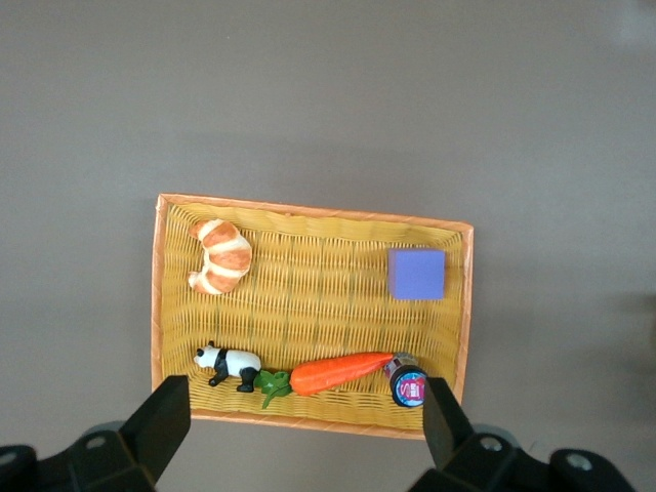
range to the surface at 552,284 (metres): 0.562
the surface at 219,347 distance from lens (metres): 0.543
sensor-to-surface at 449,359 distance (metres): 0.516
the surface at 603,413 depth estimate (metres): 0.575
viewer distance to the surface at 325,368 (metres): 0.537
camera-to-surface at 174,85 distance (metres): 0.538
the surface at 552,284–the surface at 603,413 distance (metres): 0.207
